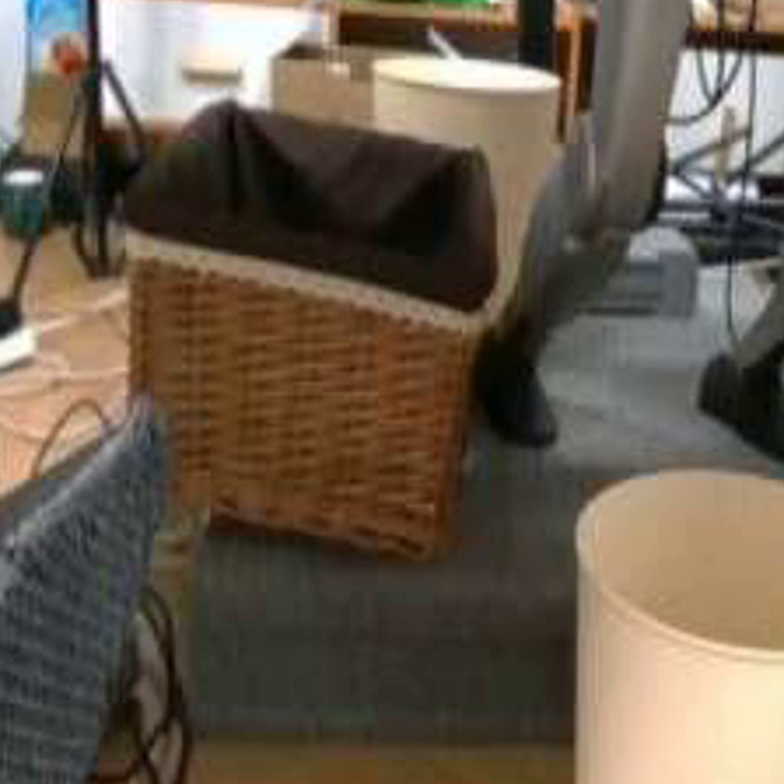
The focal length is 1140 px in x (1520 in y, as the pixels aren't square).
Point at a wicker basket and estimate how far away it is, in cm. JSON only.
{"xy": [309, 390], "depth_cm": 99.2}
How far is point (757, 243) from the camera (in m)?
2.076
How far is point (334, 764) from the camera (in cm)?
99.4
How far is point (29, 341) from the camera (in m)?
1.716
